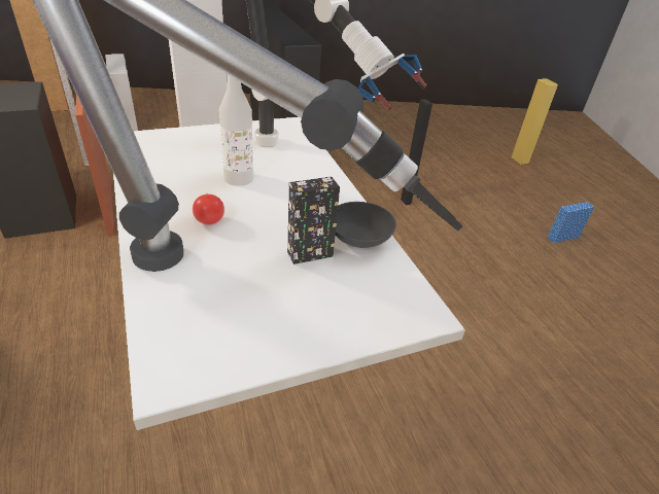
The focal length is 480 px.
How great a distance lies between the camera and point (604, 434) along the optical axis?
1.798 meters

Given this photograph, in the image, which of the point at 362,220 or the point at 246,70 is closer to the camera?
the point at 246,70

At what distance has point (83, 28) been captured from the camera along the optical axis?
2.379ft

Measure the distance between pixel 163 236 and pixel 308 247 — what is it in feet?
0.933

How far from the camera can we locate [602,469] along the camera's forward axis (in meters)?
1.689

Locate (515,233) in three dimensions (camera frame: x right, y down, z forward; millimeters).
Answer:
(1082, -82, 2791)

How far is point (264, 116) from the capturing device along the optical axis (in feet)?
4.431

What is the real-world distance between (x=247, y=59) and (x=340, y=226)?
503 mm

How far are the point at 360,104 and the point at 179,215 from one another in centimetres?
57.1

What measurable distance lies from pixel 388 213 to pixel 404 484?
39.75 inches

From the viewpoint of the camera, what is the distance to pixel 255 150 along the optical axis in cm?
137.6

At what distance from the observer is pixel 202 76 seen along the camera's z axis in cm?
227.8

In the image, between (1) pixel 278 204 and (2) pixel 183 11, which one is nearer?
(2) pixel 183 11

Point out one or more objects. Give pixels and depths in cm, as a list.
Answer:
- bottle (236, 135): 113.6 cm
- bowl (363, 224): 112.1 cm
- box (312, 219): 94.5 cm

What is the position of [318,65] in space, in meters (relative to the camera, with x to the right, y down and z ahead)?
(-0.062, -1.032, 2.729)

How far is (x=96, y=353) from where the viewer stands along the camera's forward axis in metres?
1.923

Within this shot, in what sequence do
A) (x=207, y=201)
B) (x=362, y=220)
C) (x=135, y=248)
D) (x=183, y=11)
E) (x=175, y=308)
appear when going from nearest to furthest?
(x=183, y=11) → (x=175, y=308) → (x=135, y=248) → (x=207, y=201) → (x=362, y=220)

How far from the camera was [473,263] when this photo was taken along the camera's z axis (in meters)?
2.539
